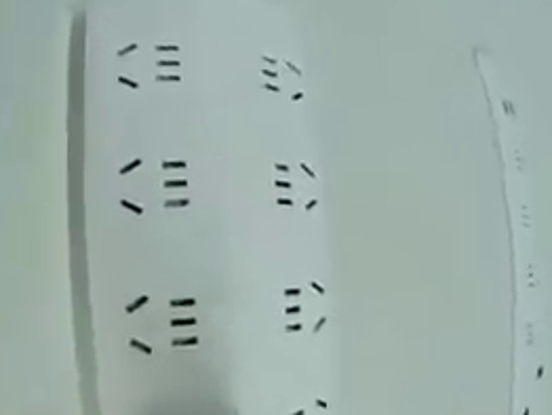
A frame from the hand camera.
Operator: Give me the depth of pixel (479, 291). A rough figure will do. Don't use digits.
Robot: twenty-five centimetres
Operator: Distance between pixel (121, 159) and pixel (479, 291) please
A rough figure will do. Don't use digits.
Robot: twenty-two centimetres
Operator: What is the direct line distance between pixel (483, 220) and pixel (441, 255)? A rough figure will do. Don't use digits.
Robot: five centimetres
